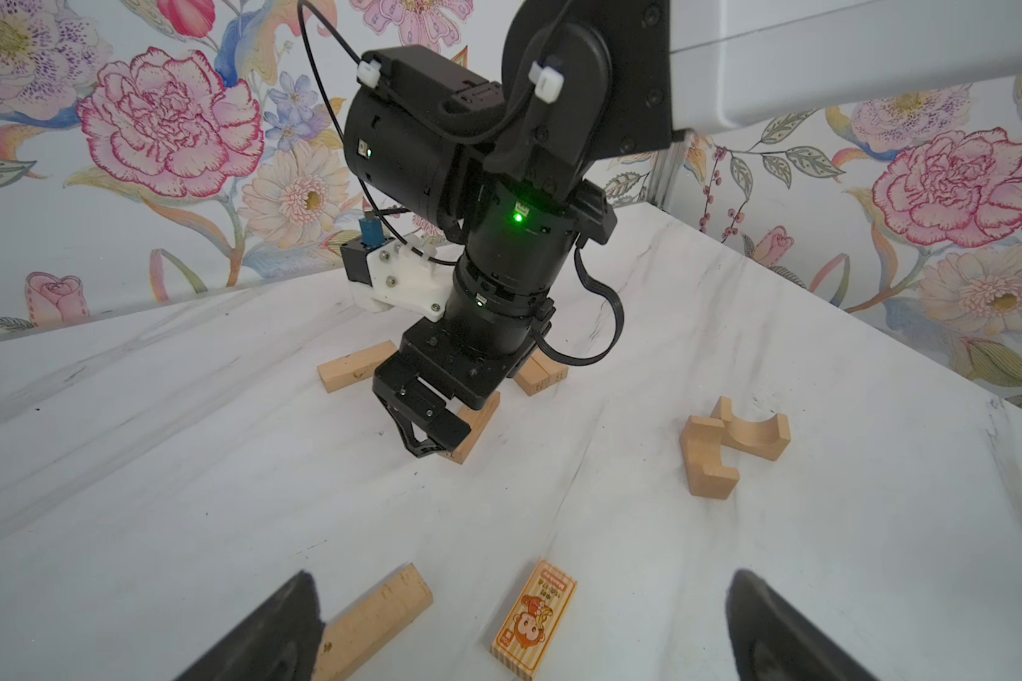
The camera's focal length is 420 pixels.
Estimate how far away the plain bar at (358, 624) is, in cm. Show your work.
Actual size: about 3.1 cm
Edges: (345, 609), (380, 649)
Size in pixels = sqrt((380 - 345)^2 + (649 - 609)^2) = 53 px
Depth = focal length * actual size / size in pixels = 420 * 3.1 / 53 = 24.6 cm
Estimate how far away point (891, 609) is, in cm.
29.4
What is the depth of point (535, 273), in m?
0.224
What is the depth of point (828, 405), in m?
0.439
